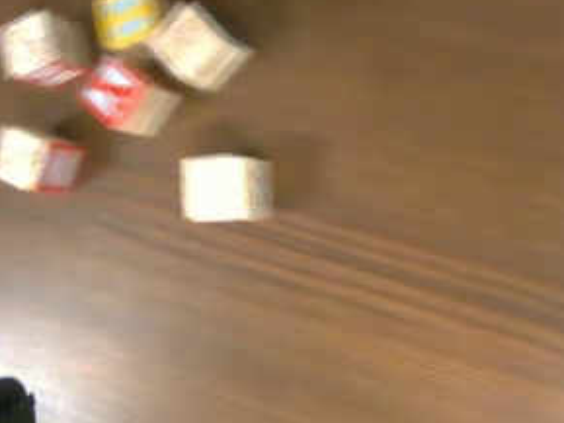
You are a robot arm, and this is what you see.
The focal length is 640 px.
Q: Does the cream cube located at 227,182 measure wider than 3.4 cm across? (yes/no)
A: Yes.
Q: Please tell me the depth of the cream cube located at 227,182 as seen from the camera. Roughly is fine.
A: Roughly 12 in.
